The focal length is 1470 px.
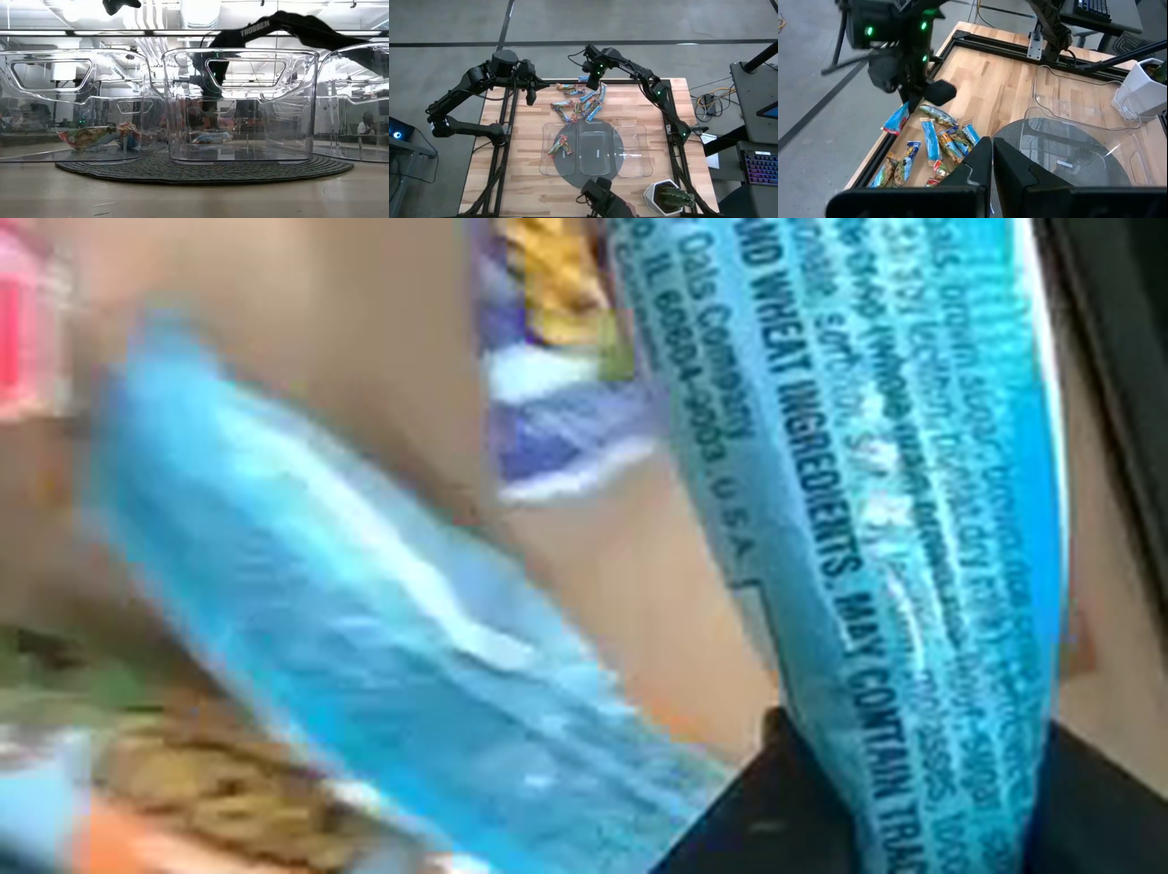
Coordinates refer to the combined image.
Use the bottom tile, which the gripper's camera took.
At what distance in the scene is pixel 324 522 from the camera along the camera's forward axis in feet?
0.61

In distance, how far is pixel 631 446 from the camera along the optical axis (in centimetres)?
18.0

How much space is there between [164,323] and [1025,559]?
0.442 feet

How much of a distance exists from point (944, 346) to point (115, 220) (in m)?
0.16

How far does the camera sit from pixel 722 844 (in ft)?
0.27

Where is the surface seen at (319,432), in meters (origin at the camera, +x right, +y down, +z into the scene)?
(-0.035, -0.015, 0.207)

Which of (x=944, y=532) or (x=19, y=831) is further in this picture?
(x=19, y=831)

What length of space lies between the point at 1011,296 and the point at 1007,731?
0.083 feet

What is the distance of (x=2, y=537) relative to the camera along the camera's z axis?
0.700ft

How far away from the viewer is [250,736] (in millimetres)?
191

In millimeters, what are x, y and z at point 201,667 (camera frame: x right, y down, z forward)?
(-47, 15, 196)

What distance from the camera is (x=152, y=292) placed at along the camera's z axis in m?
0.21

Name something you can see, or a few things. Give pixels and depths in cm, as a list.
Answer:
- blue bar [885,269]: 8.2 cm

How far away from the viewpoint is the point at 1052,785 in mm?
87

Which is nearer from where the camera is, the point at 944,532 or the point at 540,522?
the point at 944,532

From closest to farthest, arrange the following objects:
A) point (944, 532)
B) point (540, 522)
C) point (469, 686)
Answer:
1. point (944, 532)
2. point (469, 686)
3. point (540, 522)

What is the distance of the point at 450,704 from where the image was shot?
0.18 metres
